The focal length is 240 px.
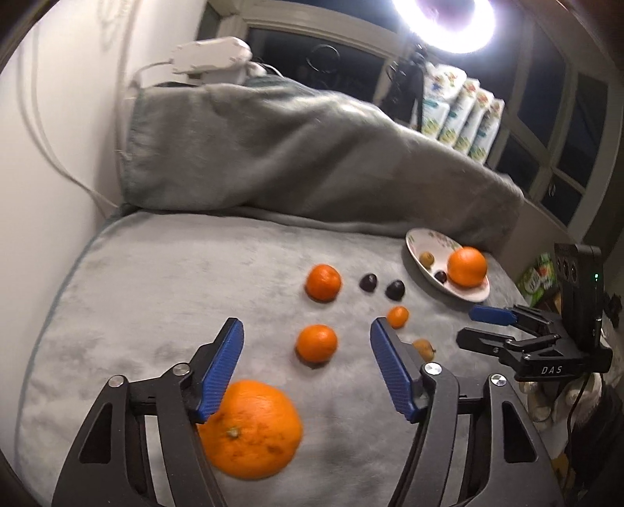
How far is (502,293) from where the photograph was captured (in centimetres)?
37.0

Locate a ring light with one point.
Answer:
(444,20)

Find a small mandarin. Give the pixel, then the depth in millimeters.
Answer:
(316,343), 195 millimeters

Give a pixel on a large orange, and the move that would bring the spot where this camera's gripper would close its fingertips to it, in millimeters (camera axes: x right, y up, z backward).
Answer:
[250,429], offset (-32, -63, 21)

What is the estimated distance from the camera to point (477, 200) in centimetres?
39.8

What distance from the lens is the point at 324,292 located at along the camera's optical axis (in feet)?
0.85

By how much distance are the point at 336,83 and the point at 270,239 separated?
3.216 ft

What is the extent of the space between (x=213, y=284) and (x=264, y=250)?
0.288 feet

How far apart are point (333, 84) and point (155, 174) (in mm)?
981

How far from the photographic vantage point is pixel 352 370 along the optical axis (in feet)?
0.68

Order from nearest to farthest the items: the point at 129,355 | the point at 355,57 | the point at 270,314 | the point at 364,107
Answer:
the point at 129,355 → the point at 270,314 → the point at 364,107 → the point at 355,57

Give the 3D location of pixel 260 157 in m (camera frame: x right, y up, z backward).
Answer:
(-0.064, 0.140, -0.304)

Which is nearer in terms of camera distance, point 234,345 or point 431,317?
point 234,345

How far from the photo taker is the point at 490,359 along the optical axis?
23.4 cm

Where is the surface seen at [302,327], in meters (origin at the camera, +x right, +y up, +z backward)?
(-0.005, -0.068, -0.235)

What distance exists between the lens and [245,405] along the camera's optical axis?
121 millimetres

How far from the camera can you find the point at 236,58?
224 mm

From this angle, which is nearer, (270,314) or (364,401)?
(364,401)

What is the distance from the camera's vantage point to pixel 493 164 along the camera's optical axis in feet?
3.62

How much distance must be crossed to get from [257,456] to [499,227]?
0.64m

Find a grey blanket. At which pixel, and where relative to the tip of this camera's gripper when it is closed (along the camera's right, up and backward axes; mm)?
(155, 296), offset (-159, -5, -83)
